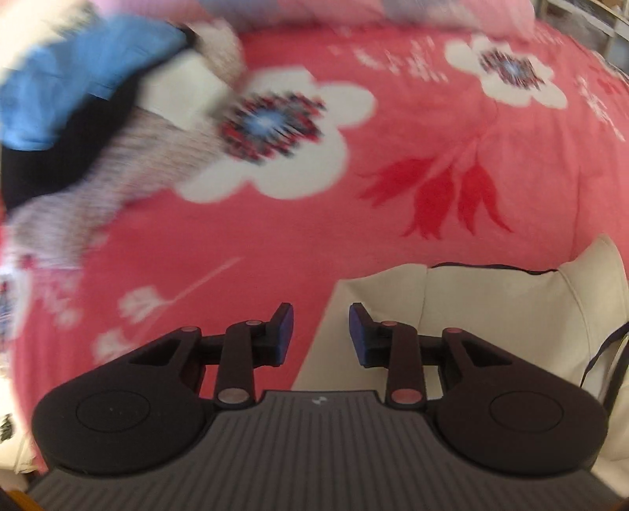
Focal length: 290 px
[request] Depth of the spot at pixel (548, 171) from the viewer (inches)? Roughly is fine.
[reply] 10 inches.
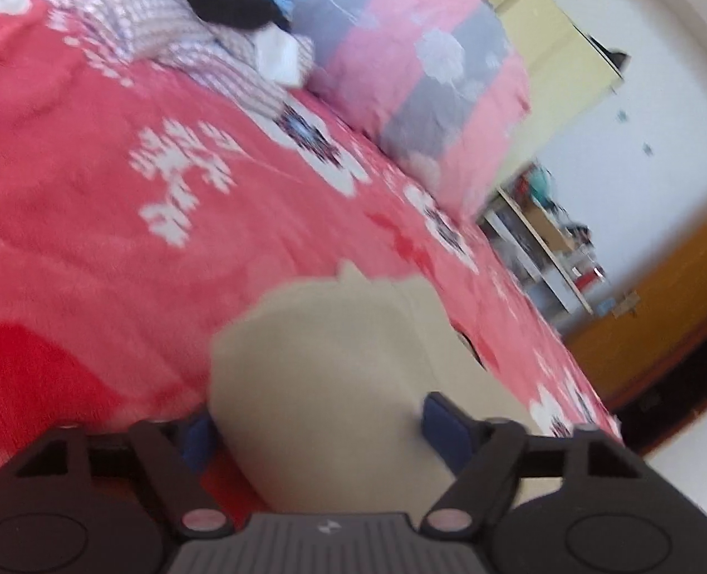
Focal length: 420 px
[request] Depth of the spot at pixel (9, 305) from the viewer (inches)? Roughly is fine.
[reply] 4 inches.
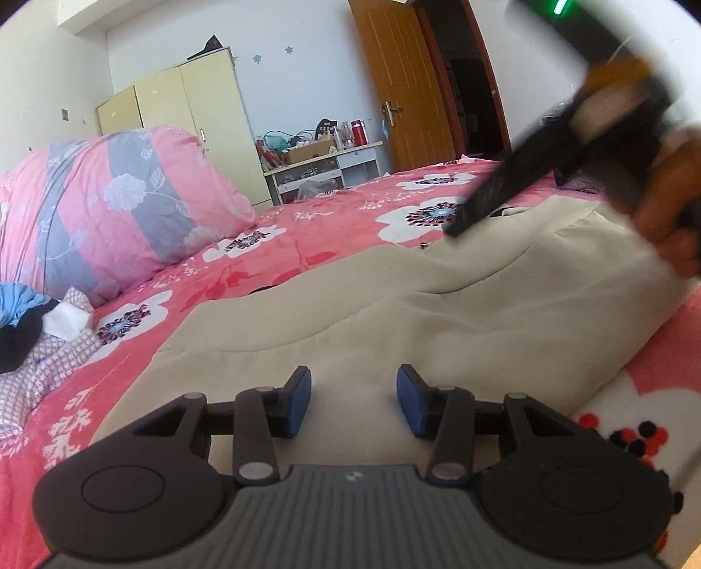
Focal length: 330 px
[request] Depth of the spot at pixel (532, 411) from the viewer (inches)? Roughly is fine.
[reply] 3 inches.
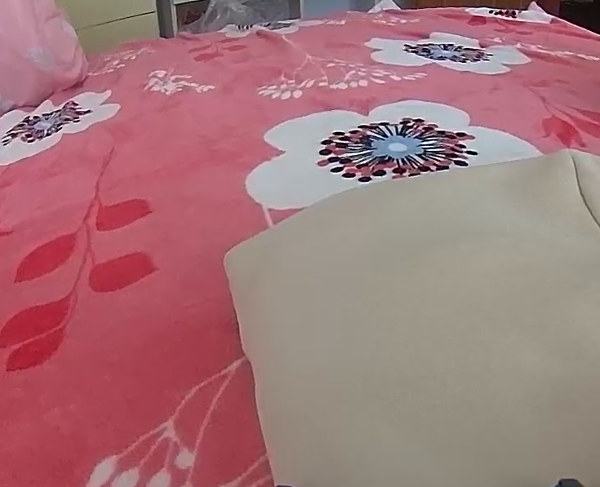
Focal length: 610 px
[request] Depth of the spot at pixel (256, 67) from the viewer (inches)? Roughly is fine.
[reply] 33 inches.
